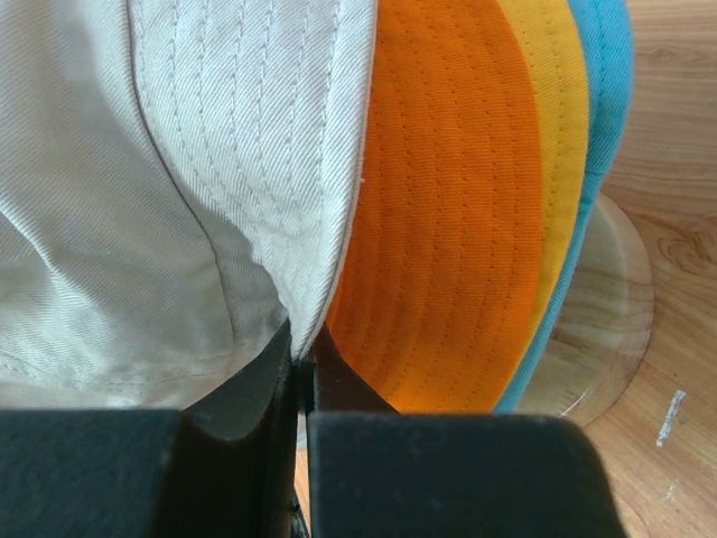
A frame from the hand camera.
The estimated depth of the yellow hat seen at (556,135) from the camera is 0.125 metres.
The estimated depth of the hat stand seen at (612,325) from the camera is 0.227 metres.
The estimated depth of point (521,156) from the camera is 0.125 metres.
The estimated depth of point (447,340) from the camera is 0.140 metres.
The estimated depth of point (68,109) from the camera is 0.122 metres.
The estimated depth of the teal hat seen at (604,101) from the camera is 0.130 metres.
